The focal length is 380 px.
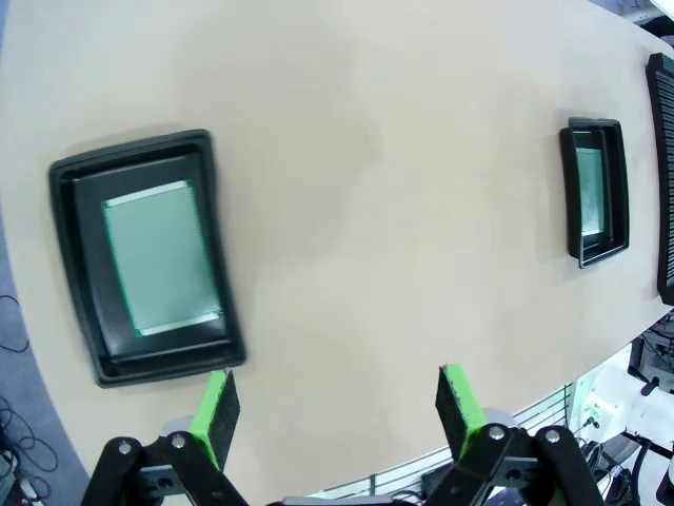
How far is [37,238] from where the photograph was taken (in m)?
0.255

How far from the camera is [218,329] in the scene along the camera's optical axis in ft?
1.037

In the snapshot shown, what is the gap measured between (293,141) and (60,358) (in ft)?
0.958

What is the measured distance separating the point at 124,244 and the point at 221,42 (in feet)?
0.622

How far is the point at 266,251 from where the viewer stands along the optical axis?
0.321 meters

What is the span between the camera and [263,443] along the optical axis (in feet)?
1.139

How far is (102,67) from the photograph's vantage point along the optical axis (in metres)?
0.251

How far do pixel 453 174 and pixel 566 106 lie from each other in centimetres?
21.9

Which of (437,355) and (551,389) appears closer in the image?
(437,355)

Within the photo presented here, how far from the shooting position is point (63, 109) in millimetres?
246

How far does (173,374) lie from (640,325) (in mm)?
756

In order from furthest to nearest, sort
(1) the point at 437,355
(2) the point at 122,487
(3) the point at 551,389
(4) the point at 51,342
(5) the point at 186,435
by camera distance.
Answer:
(3) the point at 551,389, (1) the point at 437,355, (4) the point at 51,342, (5) the point at 186,435, (2) the point at 122,487

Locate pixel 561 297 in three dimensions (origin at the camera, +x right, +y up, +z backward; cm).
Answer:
(30.1, -5.3, -44.8)

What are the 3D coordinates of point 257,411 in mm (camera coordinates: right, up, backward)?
(-77, -147, -340)

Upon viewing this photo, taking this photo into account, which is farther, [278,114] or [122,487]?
[278,114]

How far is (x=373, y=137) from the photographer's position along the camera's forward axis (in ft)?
1.100

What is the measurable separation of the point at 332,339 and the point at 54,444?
1495 mm

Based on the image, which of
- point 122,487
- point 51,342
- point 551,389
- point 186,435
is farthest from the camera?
point 551,389

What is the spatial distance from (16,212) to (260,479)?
356mm

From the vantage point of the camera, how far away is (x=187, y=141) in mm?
260

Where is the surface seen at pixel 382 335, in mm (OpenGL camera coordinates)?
(45, -77, -369)

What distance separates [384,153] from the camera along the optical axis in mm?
341

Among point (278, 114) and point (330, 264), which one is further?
point (330, 264)
